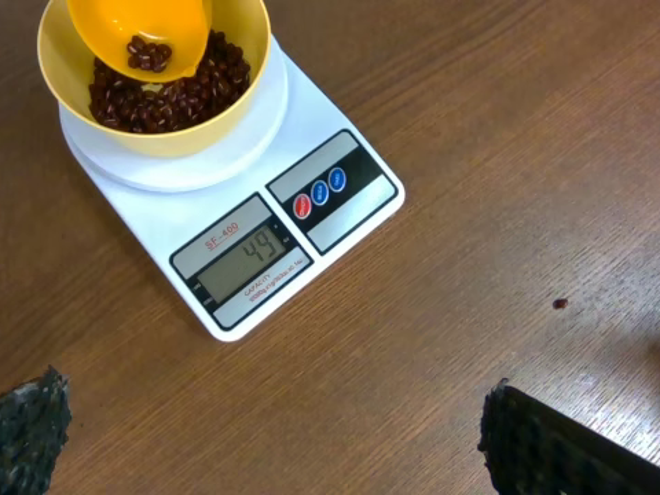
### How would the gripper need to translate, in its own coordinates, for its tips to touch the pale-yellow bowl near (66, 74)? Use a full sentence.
The hand-frame displacement from the fingertips to the pale-yellow bowl near (66, 74) is 11.5 cm to the left, 5.1 cm up and 18.2 cm forward.

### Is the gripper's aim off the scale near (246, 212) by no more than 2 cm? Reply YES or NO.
NO

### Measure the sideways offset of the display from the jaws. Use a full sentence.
Laterally, the display lies away from the gripper tips by 1.4 cm to the left.

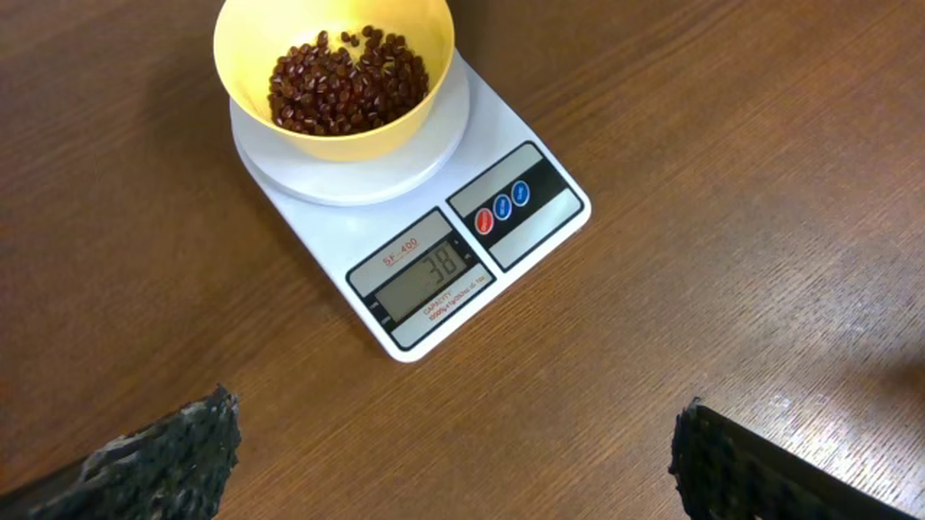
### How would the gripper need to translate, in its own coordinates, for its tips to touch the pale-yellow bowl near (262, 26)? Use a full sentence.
The hand-frame displacement from the fingertips to the pale-yellow bowl is 11.0 cm to the left, 7.5 cm up and 21.5 cm forward.

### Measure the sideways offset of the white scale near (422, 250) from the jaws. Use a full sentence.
Laterally, the white scale lies away from the gripper tips by 2.3 cm to the left.

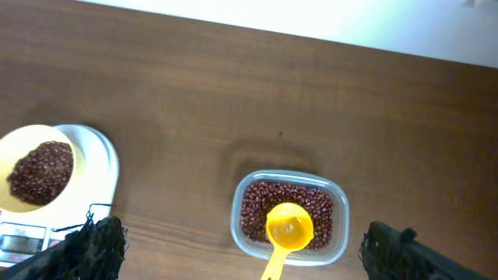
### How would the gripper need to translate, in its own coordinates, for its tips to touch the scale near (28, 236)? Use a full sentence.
The hand-frame displacement from the fingertips to the scale is 32.8 cm to the left, 21.6 cm down and 20.6 cm forward.

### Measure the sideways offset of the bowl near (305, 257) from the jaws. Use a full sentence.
Laterally, the bowl near (305, 257) lies away from the gripper tips by 7.7 cm to the right.

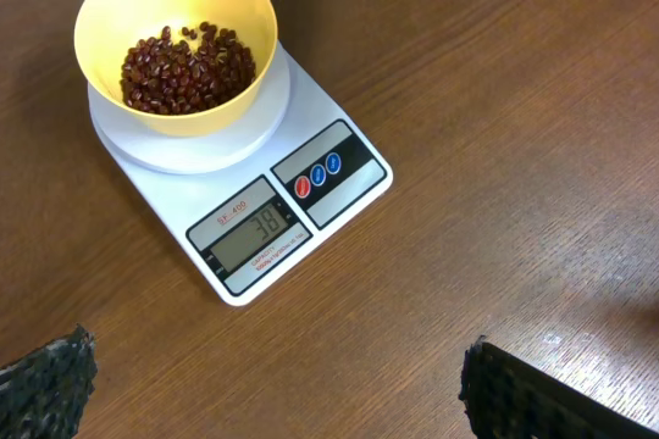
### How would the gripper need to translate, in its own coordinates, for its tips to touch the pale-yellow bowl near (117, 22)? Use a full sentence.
The hand-frame displacement from the fingertips to the pale-yellow bowl is 10.9 cm to the left, 7.5 cm up and 21.7 cm forward.

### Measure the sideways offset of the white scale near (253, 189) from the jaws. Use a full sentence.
Laterally, the white scale lies away from the gripper tips by 2.2 cm to the left.

